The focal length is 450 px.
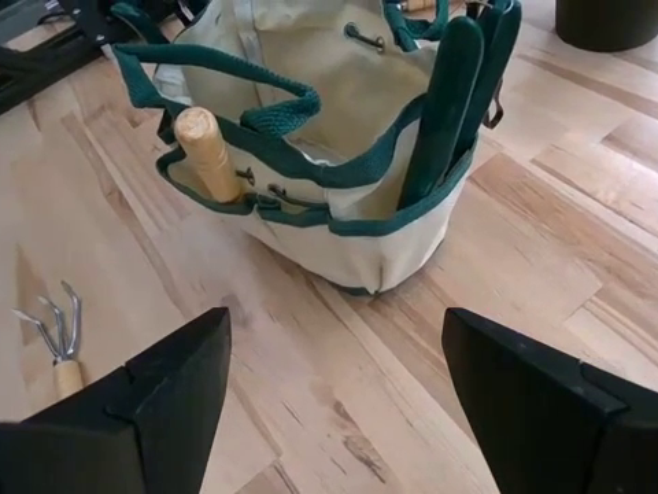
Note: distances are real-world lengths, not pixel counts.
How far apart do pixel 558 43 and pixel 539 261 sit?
0.235 m

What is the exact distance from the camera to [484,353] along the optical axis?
0.089 m

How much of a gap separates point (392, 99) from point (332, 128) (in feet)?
0.211

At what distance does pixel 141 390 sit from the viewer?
63mm

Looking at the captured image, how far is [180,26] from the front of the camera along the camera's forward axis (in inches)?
21.97

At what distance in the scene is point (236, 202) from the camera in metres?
0.237

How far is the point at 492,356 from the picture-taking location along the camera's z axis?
0.086 metres

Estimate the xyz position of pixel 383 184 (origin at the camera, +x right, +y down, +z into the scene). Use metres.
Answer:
(0.025, -0.029, 0.210)

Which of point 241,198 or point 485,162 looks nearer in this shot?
point 241,198

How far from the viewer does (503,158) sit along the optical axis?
13.91 inches

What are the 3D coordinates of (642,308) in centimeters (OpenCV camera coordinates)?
(18.6, 3.6, 27.3)

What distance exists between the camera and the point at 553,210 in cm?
32.0

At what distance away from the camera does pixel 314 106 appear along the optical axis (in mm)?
186

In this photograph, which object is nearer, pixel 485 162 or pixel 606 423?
pixel 606 423

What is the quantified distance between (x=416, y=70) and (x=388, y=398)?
0.190 metres

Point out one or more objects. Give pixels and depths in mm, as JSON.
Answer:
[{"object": "wooden tool handle", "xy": [204, 155], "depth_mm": 191}]

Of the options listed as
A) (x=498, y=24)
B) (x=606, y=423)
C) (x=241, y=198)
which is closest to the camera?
(x=606, y=423)

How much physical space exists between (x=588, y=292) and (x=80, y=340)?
1.181ft
